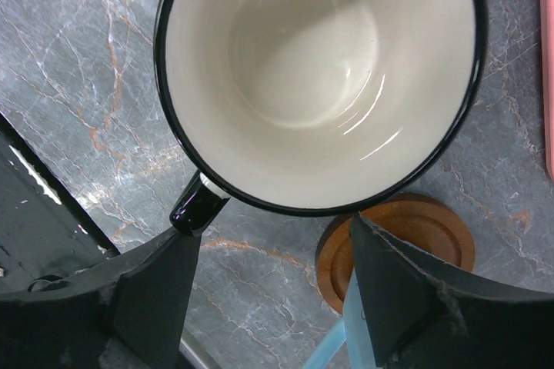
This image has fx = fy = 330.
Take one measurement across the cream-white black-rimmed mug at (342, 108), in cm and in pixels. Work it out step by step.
Physical size ≈ 8.9 cm
Edge pixels: (163, 108), (468, 108)
Apparent size = 468 − 163 = 305 px
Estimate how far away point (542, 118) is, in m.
0.198
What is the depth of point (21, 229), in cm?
23.4
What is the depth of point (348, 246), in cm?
22.3
